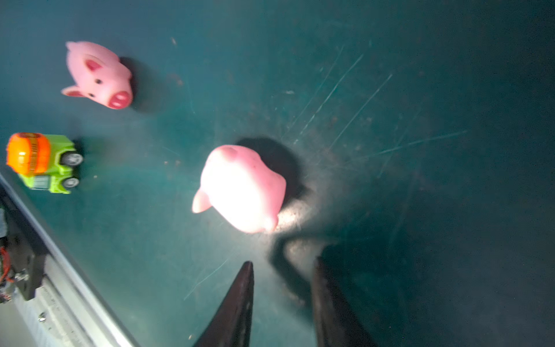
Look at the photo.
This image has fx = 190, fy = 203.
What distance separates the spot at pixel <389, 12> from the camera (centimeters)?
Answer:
8.1 cm
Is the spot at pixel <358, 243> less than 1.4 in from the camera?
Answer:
no
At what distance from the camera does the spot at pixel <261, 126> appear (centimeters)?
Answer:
10.6 cm
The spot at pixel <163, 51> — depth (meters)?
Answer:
0.136 m
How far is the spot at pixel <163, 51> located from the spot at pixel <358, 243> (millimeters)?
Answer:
164 mm
